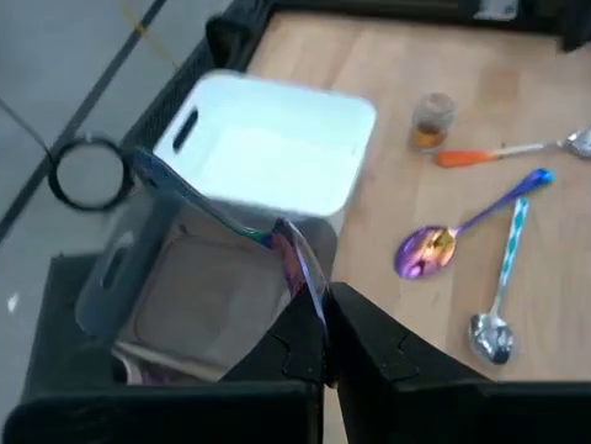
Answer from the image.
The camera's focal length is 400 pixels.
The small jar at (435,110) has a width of 0.04 m.
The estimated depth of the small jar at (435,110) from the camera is 0.41 m.
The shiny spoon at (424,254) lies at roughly 0.38 m from the camera.
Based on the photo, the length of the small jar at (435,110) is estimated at 0.06 m.
